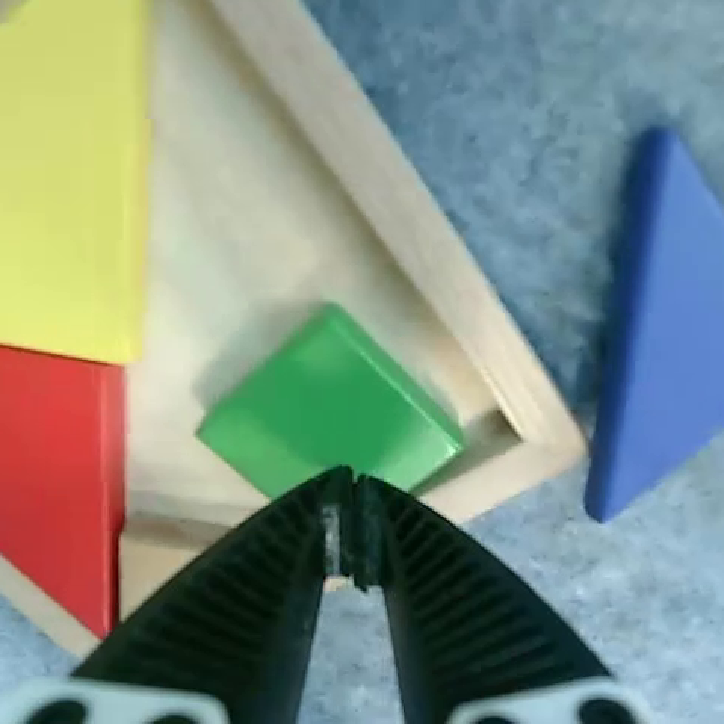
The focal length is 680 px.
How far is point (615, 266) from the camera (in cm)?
11.8
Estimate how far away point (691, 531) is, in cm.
14.1
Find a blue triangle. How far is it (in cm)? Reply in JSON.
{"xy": [686, 330], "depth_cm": 11.4}
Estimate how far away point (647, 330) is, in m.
0.114
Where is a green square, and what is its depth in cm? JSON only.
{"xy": [331, 408], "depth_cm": 12.2}
